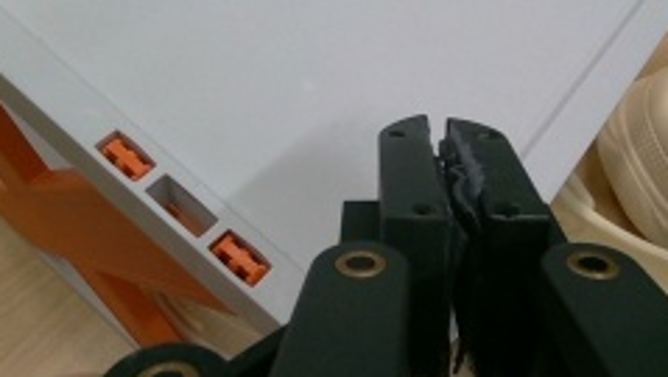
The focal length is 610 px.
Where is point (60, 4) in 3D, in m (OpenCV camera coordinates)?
(-0.054, -0.036, 0.121)

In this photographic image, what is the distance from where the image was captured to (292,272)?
3.93 inches

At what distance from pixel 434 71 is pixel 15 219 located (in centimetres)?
18.7

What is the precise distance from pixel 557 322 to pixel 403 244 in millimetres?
21

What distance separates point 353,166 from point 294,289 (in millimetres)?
28

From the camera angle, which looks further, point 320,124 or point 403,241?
point 320,124

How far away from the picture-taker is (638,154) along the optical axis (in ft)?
0.971

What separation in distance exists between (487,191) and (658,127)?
252mm

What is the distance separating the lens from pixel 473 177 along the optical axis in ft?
0.282

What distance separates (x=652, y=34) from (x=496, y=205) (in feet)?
0.315

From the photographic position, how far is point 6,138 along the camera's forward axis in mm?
156

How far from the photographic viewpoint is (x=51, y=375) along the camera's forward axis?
0.247 metres

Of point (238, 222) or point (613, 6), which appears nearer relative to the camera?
point (238, 222)

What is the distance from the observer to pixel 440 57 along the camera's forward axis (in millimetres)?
132

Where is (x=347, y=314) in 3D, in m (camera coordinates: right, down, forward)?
(0.002, 0.013, 0.064)

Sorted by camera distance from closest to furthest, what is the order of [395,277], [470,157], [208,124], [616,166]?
[395,277] < [470,157] < [208,124] < [616,166]

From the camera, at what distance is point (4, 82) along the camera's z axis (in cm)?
10.9

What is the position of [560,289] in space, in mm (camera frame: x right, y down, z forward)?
(25, 11, 66)

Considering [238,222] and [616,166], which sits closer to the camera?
[238,222]

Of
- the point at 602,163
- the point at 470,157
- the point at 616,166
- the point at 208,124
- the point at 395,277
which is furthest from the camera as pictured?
the point at 602,163

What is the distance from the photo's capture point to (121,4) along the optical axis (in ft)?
0.405

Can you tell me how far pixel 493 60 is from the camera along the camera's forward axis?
13.4 centimetres
